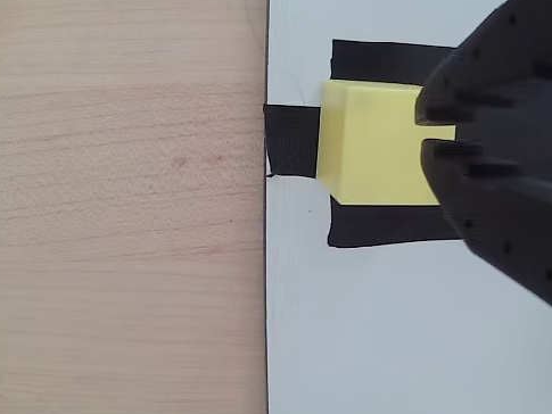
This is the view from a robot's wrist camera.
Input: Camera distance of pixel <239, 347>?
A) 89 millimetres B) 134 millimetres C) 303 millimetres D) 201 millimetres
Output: C)
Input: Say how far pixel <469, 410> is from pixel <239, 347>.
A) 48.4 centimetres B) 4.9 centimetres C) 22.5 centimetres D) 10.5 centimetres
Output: D)
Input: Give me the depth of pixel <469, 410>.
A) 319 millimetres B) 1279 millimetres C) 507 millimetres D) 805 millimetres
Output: A)
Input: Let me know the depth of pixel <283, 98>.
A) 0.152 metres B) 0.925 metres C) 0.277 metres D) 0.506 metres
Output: C)
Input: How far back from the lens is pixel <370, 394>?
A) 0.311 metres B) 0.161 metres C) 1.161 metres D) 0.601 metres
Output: A)
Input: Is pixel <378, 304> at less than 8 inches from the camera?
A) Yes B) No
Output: B)
